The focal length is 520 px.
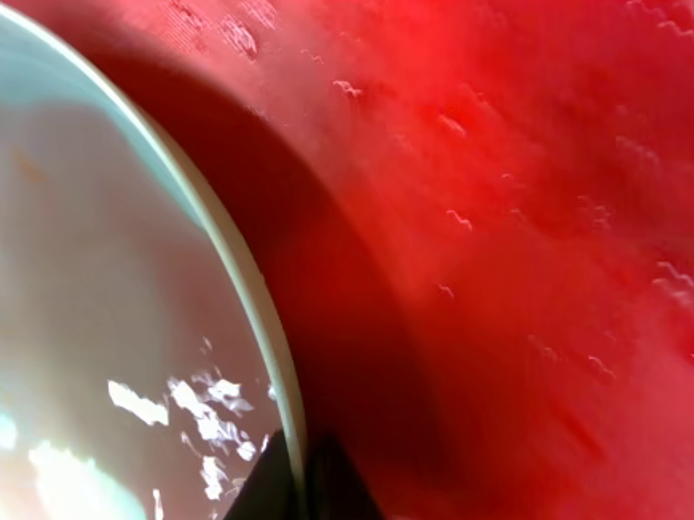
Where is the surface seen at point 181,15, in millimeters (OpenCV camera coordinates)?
(-31, -45, 93)

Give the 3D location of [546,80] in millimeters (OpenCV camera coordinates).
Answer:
(27, -25, 73)

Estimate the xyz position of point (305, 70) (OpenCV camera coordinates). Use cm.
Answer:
(-0.7, -3.1, 8.6)

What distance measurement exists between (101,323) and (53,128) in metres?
0.04

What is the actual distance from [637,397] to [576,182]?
3.1 cm

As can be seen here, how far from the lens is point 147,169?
0.306ft

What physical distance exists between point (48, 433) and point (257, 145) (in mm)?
87

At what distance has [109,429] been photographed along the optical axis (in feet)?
0.36

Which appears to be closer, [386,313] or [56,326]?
[386,313]

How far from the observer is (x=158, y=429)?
0.10 m

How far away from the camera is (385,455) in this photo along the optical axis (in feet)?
0.30

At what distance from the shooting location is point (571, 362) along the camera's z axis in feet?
0.26

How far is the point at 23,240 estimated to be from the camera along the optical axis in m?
0.11

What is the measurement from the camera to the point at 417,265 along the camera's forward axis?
0.08 meters

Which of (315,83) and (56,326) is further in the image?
(56,326)

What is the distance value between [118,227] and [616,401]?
0.295 feet

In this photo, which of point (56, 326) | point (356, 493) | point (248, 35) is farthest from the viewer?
point (56, 326)

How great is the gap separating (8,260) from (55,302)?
16 mm

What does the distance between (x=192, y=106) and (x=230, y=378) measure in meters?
0.05

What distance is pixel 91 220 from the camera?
10.1 cm

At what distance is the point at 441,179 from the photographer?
8.0 cm

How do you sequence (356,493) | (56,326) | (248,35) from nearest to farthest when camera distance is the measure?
(356,493), (248,35), (56,326)

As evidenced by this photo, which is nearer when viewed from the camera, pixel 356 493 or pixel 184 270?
pixel 356 493
